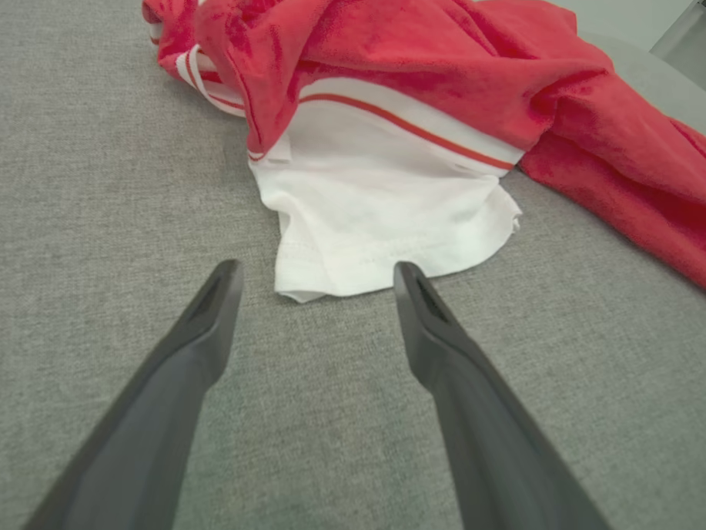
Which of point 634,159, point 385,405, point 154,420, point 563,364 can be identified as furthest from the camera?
point 634,159

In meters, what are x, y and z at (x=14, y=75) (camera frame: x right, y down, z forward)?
(-0.156, -0.088, 0.148)

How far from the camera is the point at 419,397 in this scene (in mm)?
134

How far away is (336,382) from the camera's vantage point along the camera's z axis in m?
0.126

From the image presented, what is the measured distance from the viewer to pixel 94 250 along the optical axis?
0.119 m

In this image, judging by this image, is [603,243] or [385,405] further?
[603,243]

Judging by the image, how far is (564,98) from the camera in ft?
0.594

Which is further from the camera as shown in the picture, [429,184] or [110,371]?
[429,184]

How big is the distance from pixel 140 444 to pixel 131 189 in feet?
0.358

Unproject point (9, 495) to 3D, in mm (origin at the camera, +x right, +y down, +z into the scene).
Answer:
(-88, 60, 84)

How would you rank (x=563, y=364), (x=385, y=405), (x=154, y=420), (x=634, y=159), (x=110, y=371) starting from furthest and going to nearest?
(x=634, y=159)
(x=563, y=364)
(x=385, y=405)
(x=110, y=371)
(x=154, y=420)

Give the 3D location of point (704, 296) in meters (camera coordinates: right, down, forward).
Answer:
(0.186, 0.016, 0.215)

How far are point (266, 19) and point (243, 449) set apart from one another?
128 mm

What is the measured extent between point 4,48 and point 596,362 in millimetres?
309

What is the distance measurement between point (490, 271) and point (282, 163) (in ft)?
0.334

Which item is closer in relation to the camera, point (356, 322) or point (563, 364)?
point (356, 322)

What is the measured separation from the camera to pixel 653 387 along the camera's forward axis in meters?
0.172

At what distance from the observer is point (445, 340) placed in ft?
0.265

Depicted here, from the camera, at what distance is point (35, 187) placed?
123 mm

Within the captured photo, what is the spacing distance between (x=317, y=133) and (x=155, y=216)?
0.254 feet

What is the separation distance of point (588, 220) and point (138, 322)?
8.65 inches

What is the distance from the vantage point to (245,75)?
4.16 inches

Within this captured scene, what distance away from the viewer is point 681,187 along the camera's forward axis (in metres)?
0.190
